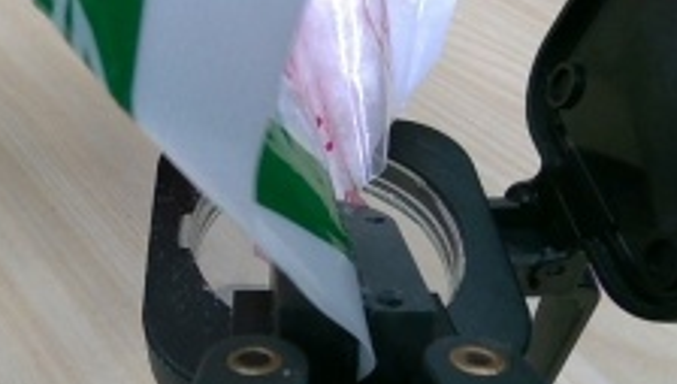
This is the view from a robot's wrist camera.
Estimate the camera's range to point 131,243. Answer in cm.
23.1
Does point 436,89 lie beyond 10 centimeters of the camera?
Yes.
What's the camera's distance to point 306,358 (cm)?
7.9
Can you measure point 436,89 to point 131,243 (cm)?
16.6
